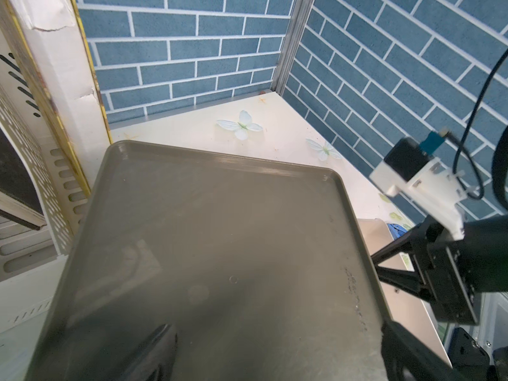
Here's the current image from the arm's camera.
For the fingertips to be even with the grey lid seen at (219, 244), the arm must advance 6.0 cm.
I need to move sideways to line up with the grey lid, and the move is 4.1 cm left.
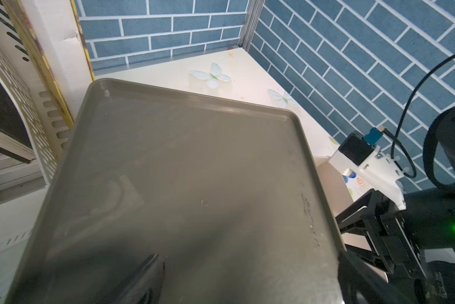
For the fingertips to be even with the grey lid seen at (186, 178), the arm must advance 5.5 cm.
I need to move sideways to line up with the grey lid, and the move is 4.9 cm left.
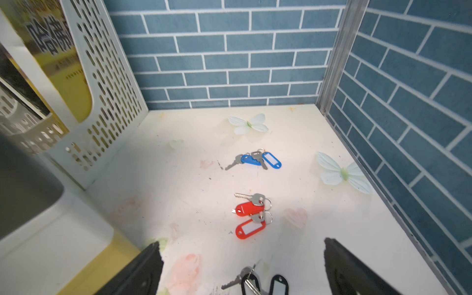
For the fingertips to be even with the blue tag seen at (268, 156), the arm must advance 26.2 cm.
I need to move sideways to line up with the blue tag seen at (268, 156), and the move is 6.2 cm right.
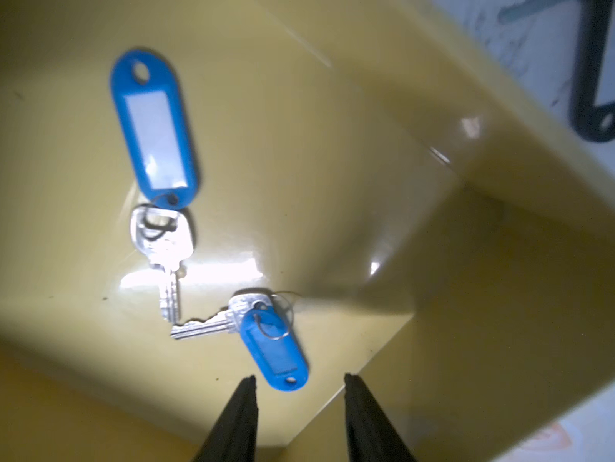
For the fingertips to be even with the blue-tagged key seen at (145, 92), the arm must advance 3.4 cm.
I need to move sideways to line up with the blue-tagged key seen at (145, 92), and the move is 5.0 cm left.
